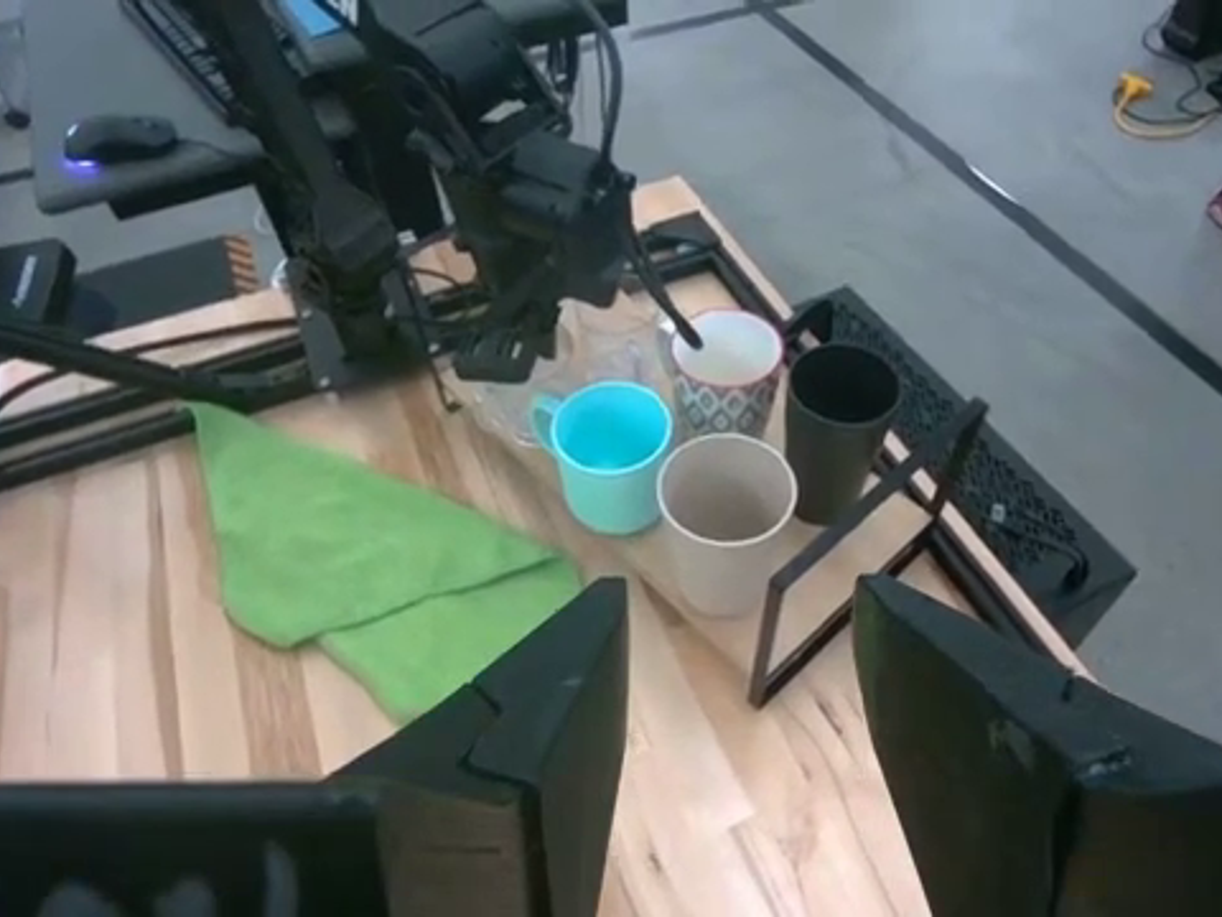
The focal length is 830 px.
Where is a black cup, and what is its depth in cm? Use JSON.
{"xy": [843, 398], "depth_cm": 60.2}
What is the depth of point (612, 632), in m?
0.087
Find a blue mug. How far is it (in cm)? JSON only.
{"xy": [604, 424], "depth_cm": 62.1}
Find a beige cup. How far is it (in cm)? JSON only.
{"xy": [724, 475], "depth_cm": 55.4}
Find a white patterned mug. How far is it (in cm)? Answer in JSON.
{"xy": [729, 370], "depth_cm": 61.2}
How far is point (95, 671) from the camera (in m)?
0.629
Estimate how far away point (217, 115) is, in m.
1.015
